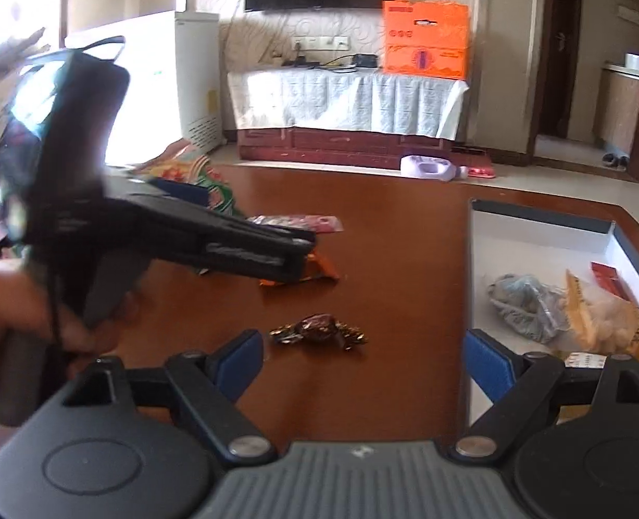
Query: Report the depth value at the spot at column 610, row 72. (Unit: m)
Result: 2.29 m
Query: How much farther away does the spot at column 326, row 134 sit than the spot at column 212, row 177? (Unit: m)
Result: 1.57 m
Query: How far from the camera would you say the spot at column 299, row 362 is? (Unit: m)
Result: 0.26 m
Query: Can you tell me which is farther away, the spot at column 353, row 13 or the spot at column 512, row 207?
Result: the spot at column 353, row 13
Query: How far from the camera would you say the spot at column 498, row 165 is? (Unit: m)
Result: 2.06 m
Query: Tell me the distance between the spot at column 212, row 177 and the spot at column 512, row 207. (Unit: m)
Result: 0.31 m
